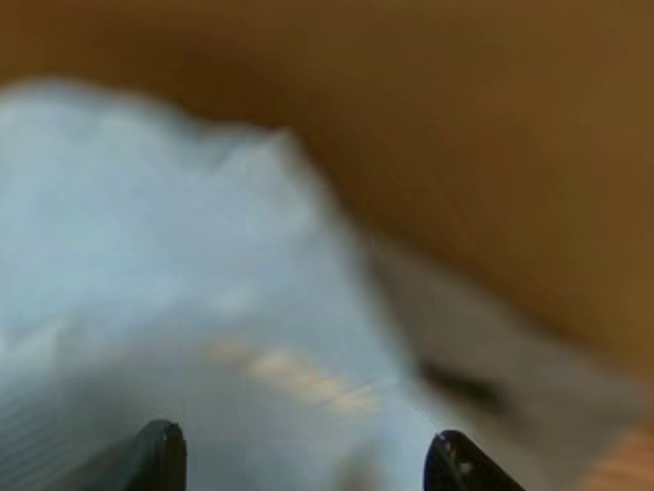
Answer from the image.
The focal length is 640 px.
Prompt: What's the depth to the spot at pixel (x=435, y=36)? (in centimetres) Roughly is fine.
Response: 14 cm from the camera.

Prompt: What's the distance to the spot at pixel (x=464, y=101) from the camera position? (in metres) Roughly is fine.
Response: Roughly 0.15 m from the viewpoint.

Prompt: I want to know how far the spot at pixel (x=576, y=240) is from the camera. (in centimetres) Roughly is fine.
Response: The spot at pixel (x=576, y=240) sits about 19 cm away.

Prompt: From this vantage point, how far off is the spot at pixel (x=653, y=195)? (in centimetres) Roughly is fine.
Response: About 16 cm.

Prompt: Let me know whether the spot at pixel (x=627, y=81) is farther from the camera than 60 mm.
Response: yes

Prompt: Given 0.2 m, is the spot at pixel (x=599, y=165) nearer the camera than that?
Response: yes

